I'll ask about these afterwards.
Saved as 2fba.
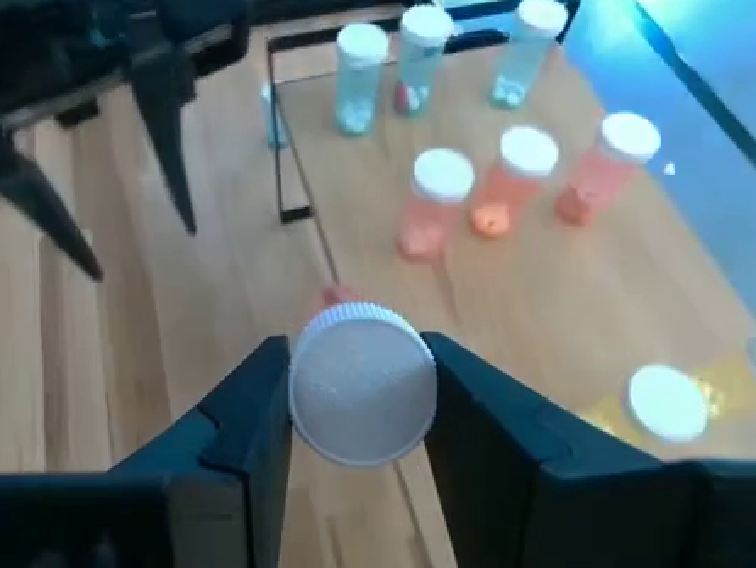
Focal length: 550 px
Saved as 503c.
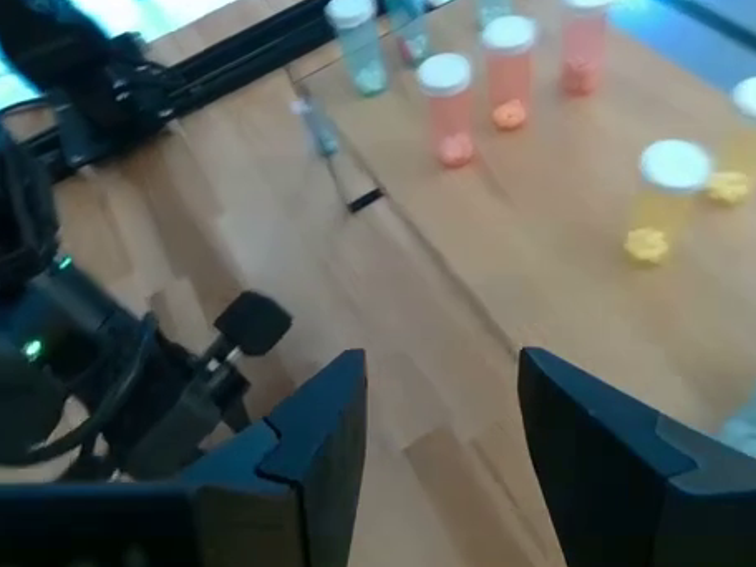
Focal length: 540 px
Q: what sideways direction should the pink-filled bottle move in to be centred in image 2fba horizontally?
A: left
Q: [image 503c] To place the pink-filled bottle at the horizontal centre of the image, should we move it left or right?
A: left
